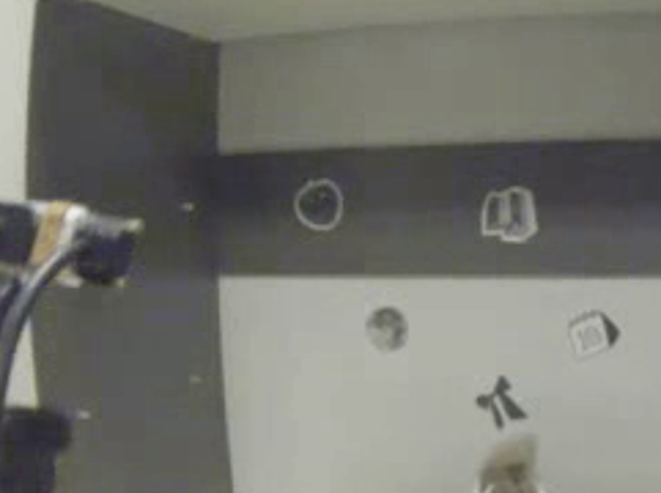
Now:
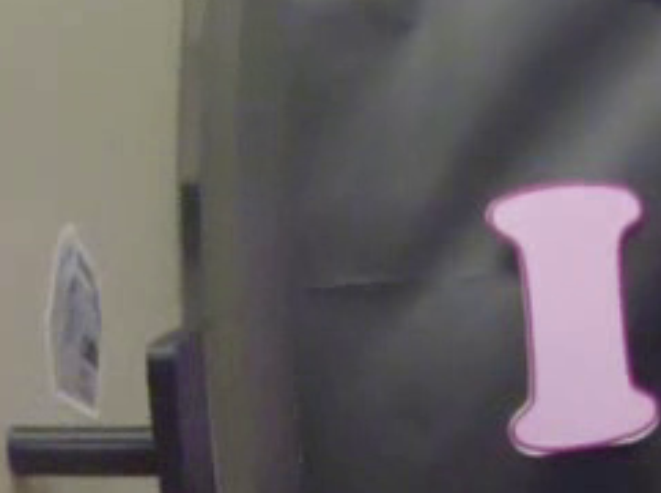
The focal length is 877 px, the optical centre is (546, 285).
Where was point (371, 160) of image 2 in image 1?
out of view
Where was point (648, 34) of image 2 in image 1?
out of view
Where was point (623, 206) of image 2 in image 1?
out of view
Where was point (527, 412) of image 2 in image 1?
out of view
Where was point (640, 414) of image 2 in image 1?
out of view
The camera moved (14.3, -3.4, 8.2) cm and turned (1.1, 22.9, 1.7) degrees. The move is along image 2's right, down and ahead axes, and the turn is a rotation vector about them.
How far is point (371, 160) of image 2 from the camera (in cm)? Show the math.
In image 1: out of view, so can't triangulate
Depth by eye ≈ 94.0 cm
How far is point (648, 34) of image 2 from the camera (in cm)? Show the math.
In image 1: out of view, so can't triangulate
Depth by eye ≈ 99.1 cm
